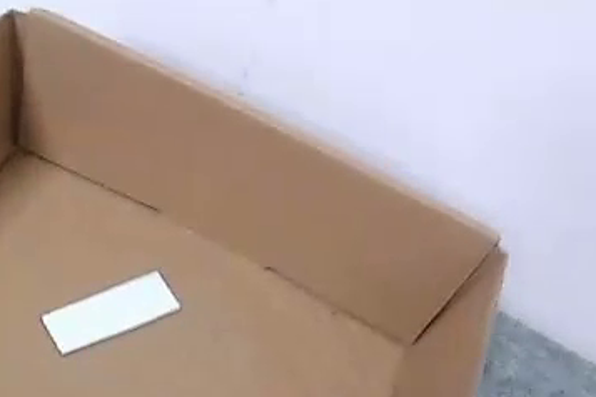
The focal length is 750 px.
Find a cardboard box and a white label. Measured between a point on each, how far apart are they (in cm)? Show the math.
Cardboard box: pixel (216, 192), depth: about 28.7 cm
White label: pixel (109, 312), depth: about 27.6 cm
Difference in the image plane: about 6.0 cm
Depth difference = 28.7 - 27.6 = 1.1 cm
Distance = sqrt(difference in the image plane^2 + depth difference^2) = sqrt(6.0^2 + 1.1^2) = 6.1 cm
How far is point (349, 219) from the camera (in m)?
0.271
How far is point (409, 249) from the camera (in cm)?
26.9
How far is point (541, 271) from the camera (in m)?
0.317
